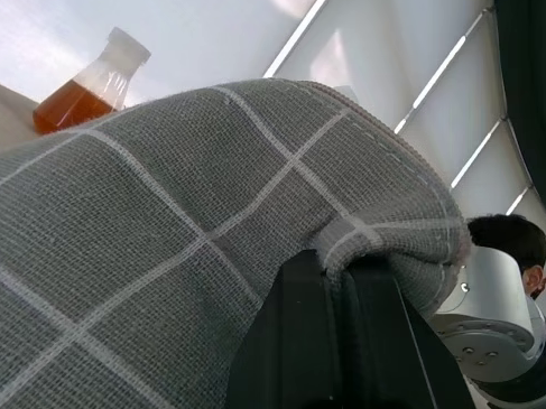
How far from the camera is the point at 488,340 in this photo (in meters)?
0.227

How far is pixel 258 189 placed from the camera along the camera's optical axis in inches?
4.43

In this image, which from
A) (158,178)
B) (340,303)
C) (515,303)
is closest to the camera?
(340,303)

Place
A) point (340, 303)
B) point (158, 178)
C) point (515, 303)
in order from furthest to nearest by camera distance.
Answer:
point (515, 303)
point (158, 178)
point (340, 303)

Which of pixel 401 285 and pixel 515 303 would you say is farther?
pixel 515 303

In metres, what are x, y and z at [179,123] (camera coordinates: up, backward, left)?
(0.020, -0.115, 0.024)

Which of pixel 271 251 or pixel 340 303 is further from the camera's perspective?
pixel 271 251

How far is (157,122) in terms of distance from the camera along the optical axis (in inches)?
4.46

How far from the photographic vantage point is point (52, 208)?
0.294ft

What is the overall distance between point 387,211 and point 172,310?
0.053 metres

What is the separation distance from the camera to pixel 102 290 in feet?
0.269

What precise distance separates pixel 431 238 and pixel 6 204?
91mm

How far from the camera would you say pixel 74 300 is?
79mm

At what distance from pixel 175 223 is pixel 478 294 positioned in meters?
0.184

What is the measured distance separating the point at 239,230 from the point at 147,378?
0.043 meters

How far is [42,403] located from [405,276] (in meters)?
0.072

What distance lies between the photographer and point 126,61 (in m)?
0.617

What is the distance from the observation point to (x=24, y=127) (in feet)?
1.970

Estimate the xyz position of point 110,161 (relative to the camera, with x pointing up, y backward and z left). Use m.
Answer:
(0.010, -0.102, 0.037)

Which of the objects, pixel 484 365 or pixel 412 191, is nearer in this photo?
pixel 412 191

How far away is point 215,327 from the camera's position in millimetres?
89

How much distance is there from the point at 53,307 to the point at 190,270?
2.8 centimetres

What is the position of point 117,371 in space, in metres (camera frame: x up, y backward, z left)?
(-0.028, -0.073, 0.026)
